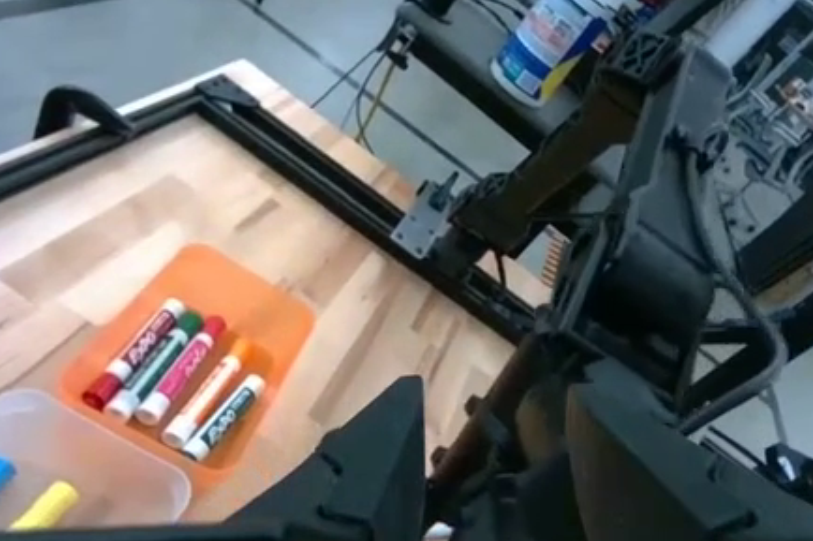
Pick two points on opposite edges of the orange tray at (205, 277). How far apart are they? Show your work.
Actual size ~ 14.3 cm
Edge pixels: (120, 313), (269, 407)
Apparent size = sqrt((269 - 120)**2 + (407 - 313)**2) = 176 px
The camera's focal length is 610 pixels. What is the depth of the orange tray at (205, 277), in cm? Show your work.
Distance from the camera = focal length * actual size / apparent size = 610 * 14.3 / 176 = 49.6 cm
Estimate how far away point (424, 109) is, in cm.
319.2
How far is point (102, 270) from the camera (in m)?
0.521
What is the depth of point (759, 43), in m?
4.602
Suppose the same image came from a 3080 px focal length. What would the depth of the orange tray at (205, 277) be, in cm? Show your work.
Distance from the camera = focal length * actual size / apparent size = 3080 * 14.3 / 176 = 250.2 cm
